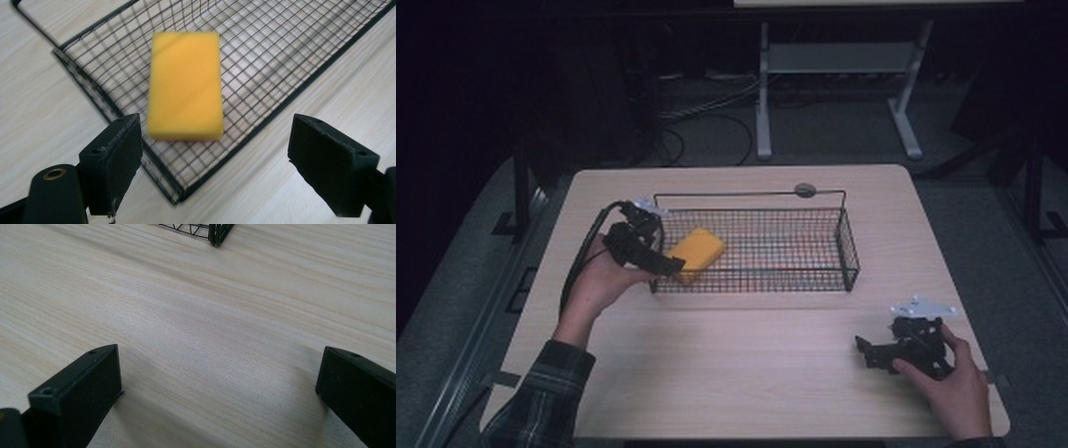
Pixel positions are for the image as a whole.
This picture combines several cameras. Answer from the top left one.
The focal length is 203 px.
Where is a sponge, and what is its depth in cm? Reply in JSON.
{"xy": [186, 84], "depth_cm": 18.8}
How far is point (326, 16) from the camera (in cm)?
25.4
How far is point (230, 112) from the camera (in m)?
0.217
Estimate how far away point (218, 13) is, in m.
0.255
